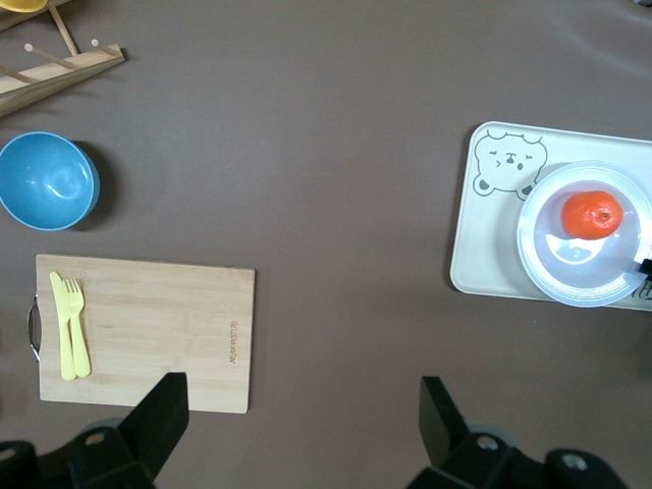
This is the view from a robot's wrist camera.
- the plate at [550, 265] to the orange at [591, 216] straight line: 0.102 m
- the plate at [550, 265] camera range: 0.631 m
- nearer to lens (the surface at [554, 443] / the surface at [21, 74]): the surface at [21, 74]
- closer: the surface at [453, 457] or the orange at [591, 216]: the surface at [453, 457]
